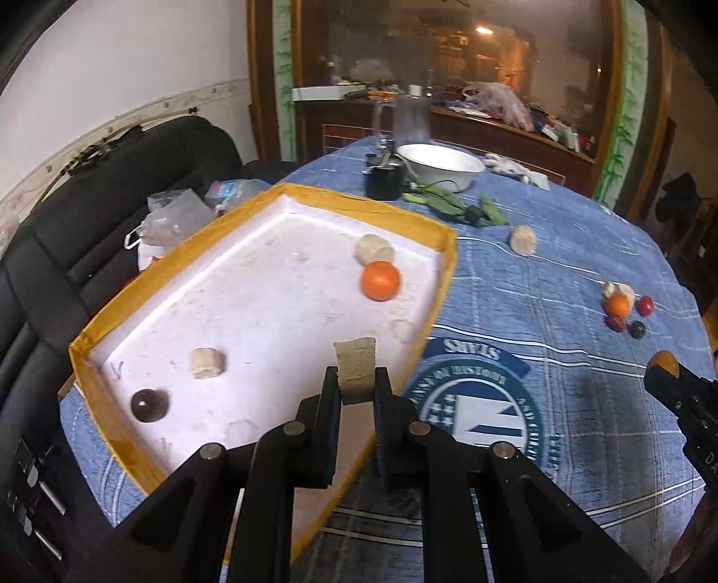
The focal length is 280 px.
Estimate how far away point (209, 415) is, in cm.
15.2
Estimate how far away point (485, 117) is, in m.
0.683
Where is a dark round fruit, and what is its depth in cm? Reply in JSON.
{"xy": [149, 405], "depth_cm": 13.3}
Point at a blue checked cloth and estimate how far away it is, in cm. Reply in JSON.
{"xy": [561, 250], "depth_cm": 30.0}
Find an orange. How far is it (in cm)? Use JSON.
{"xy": [380, 280], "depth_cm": 21.4}
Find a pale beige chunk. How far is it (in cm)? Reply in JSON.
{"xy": [356, 363], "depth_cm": 10.2}
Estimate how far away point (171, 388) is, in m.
0.160
